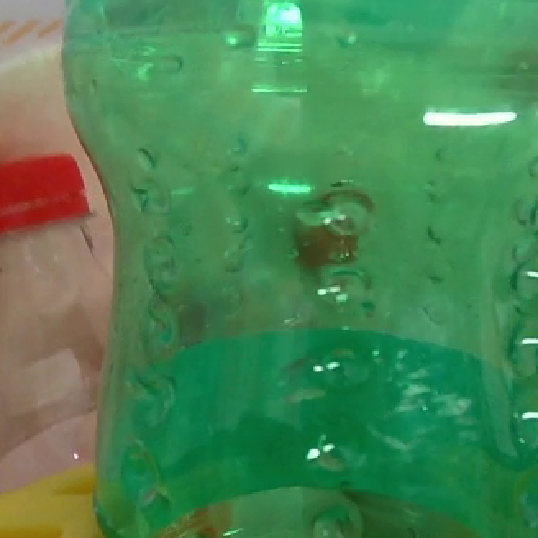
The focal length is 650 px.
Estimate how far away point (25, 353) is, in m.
0.19
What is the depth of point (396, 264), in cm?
6.3
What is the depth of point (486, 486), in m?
0.06
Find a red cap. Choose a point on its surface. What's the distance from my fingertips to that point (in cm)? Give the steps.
Where the fingertips would meet: pixel (322, 485), depth ≈ 9.3 cm
Red cap: pixel (36, 191), depth ≈ 17.0 cm
Forward = object depth - fingertip depth = 17.0 - 9.3 = 7.7 cm
Right of the fingertips ≈ -7.5 cm
Down from the fingertips ≈ -4.9 cm
Total distance = √(forward² + right² + down²) = √(7.7² + (-7.5)² + (-4.9)²) = 11.8 cm
